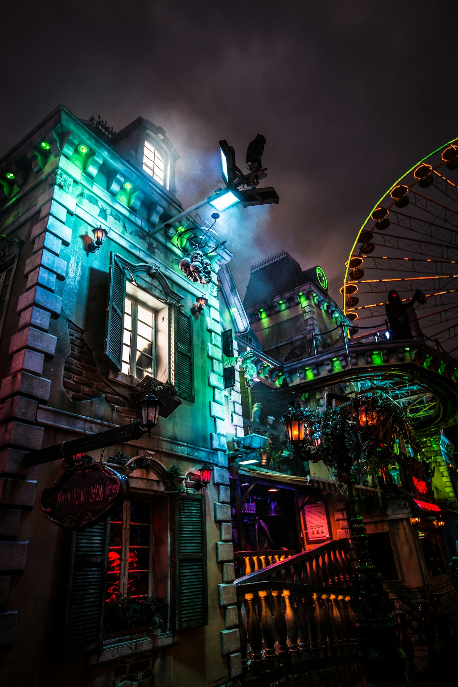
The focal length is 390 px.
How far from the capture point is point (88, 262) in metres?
7.71

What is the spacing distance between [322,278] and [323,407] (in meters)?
11.6

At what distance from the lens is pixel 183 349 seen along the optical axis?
9266 mm

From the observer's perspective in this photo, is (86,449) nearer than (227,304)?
Yes

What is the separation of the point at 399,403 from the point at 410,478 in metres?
7.15

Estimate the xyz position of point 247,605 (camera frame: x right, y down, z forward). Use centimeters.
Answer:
(39, 534, 801)

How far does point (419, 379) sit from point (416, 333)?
198 centimetres

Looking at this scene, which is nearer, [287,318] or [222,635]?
[222,635]

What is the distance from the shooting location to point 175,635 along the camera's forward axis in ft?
21.5

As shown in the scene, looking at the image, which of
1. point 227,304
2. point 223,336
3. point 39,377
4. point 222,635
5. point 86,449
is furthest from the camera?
point 227,304

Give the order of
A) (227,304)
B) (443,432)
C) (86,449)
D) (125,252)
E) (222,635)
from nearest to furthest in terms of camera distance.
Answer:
(86,449)
(222,635)
(125,252)
(227,304)
(443,432)

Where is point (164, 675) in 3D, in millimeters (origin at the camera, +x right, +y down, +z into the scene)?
(-1014, 5245, 6199)

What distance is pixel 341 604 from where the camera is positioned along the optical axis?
9.92 metres

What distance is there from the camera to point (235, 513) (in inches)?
483

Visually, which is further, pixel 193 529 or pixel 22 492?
pixel 193 529

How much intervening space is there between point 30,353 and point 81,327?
1.22 meters

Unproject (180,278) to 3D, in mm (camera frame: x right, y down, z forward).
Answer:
(-1259, -1691, 10203)

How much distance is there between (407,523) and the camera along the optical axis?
16.2m

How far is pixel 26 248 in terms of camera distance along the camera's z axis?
293 inches

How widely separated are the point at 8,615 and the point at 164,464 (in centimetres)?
333

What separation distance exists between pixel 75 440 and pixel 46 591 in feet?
6.62

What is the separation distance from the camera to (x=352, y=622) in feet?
33.0

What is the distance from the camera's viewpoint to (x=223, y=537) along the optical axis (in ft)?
26.8
